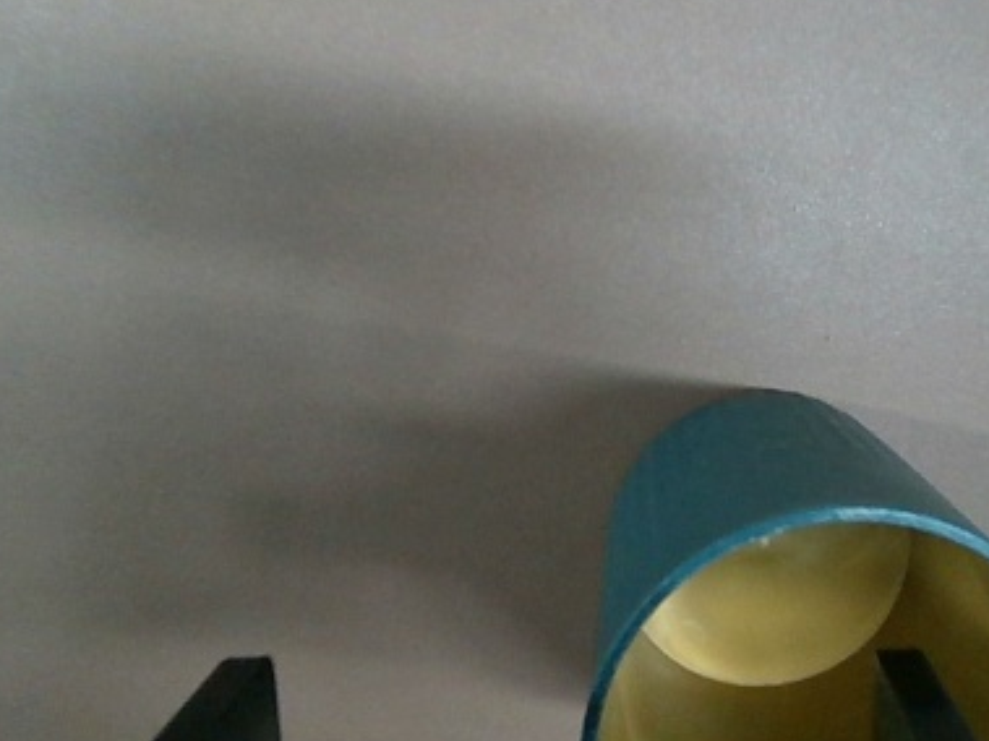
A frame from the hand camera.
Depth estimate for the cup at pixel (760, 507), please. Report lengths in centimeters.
16.1 centimeters from the camera.
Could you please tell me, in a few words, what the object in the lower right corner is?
A cup
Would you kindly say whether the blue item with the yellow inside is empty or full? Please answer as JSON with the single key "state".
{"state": "empty"}
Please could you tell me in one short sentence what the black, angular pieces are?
They are the tips of the gripper's fingers.
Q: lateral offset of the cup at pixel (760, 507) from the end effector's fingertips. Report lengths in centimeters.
Looks like 2.9 centimeters right.
